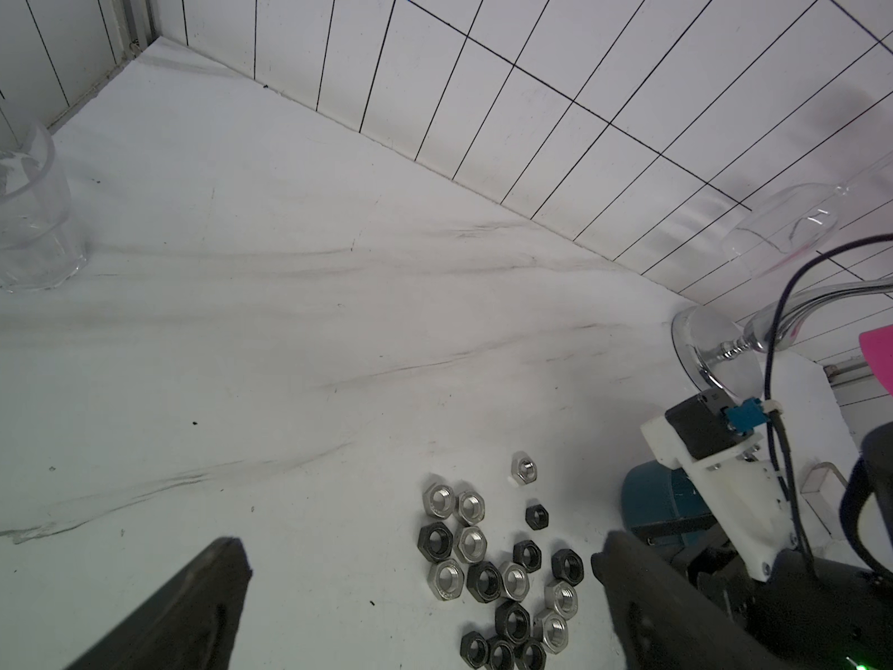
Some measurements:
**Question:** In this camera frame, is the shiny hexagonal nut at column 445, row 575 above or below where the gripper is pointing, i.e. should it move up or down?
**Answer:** down

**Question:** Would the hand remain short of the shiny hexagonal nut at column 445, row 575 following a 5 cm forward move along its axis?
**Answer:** yes

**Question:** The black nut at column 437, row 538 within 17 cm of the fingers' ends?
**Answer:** no

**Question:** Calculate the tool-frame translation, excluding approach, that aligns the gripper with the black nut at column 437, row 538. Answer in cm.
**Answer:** right: 2.2 cm, down: 17.5 cm

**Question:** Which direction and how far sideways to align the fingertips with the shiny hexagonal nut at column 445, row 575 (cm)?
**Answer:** right: 2.7 cm

